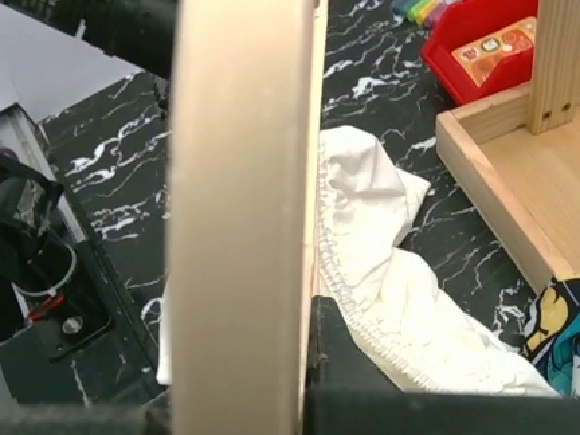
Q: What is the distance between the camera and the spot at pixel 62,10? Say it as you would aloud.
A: Thirty-three centimetres
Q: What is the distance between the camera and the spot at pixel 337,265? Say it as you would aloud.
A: Forty-two centimetres
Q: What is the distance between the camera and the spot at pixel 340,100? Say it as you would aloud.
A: Seventy centimetres
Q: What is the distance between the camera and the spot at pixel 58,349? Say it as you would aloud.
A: Fifty-seven centimetres
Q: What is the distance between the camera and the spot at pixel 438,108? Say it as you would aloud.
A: Sixty-five centimetres
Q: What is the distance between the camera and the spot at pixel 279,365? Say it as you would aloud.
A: Four centimetres
